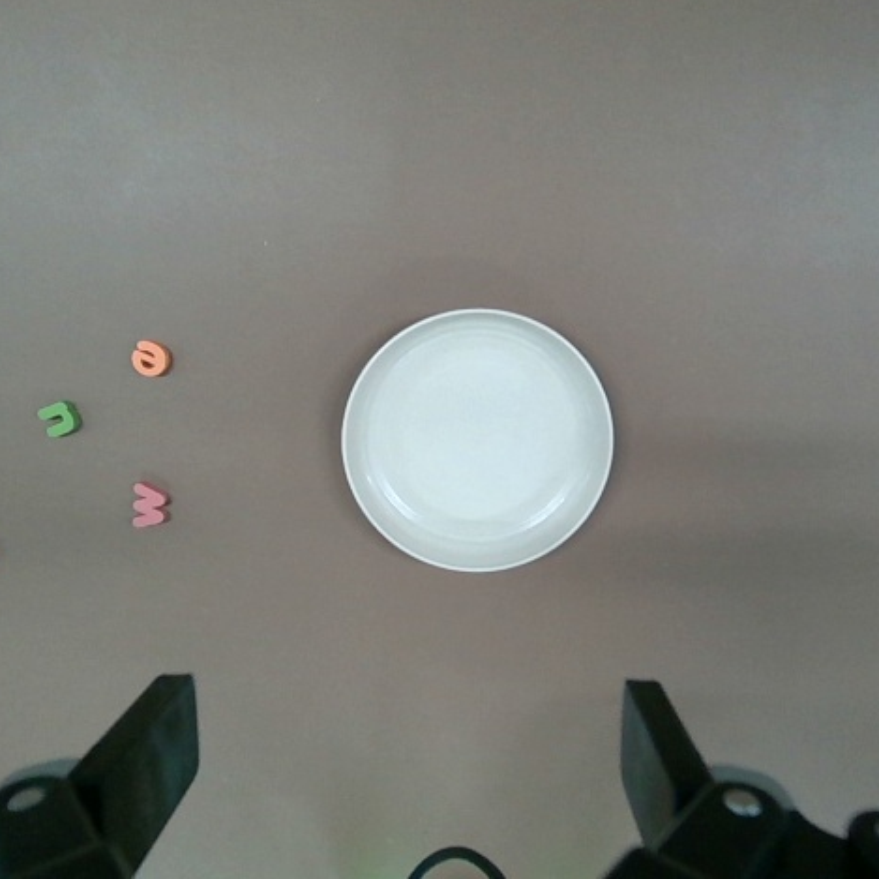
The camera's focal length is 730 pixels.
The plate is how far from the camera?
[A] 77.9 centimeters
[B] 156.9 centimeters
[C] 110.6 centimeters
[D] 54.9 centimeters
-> D
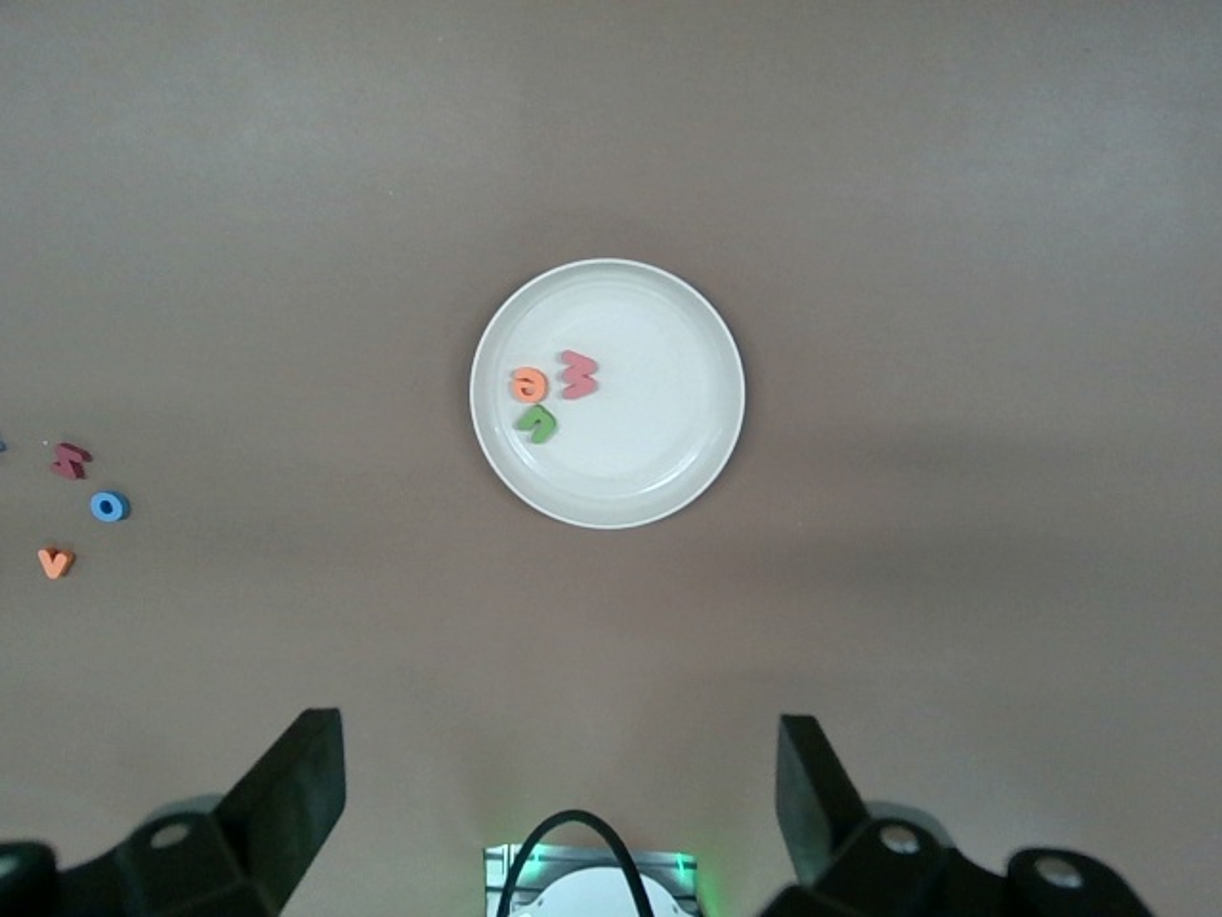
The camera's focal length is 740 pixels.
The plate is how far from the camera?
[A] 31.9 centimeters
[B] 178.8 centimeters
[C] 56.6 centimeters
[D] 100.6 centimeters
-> C
